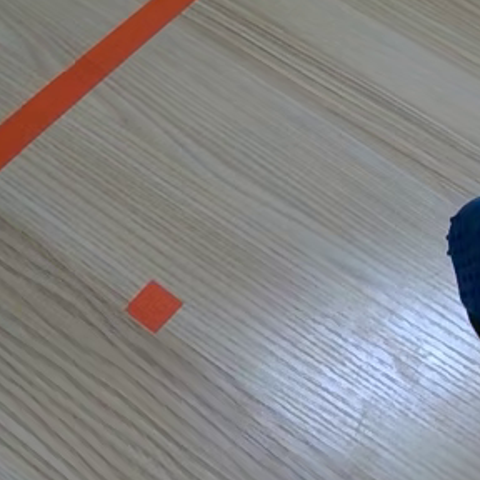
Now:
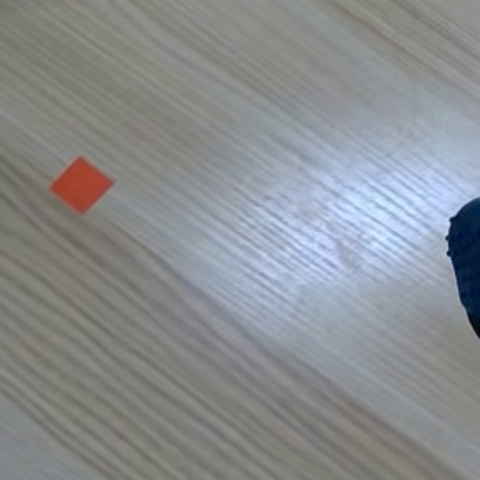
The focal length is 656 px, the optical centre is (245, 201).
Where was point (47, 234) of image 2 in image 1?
[123, 352]
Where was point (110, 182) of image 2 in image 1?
[180, 303]
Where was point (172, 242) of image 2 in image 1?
[239, 359]
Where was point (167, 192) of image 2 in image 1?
[233, 312]
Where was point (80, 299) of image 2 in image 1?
[154, 414]
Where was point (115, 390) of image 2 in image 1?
out of view
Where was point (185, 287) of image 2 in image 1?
[252, 402]
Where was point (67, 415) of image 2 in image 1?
out of view
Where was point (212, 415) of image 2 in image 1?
out of view
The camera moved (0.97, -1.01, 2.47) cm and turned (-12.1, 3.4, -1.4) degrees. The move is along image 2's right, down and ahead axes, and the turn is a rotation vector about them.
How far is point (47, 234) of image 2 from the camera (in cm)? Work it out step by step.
In image 1: (123, 352)
Lens distortion: small
With the camera's turn undone = (123, 352) rotated by (12.1, -3.4, 1.4) degrees = (84, 208)
Disparity in x = 84 - 47 = 37 px
Pixels from centre = 84 - 245 = -161 px
Depth = (focal length * move right - pixels from centre * move ahead) / disparity = (656 * 0.97 - (-161) * 2.47) / 37 = (636.32 - (-397.67)) / 37 = 1033.99 / 37 = 27.9 cm
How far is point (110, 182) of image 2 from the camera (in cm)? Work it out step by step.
In image 1: (180, 303)
Lens distortion: small
With the camera's turn undone = (180, 303) rotated by (12.1, -3.4, 1.4) degrees = (140, 162)
Disparity in x = 140 - 110 = 30 px
Pixels from centre = 140 - 245 = -105 px
Depth = (focal length * move right - pixels from centre * move ahead) / disparity = (656 * 0.97 - (-105) * 2.47) / 30 = (636.32 - (-259.35)) / 30 = 895.67 / 30 = 29.9 cm
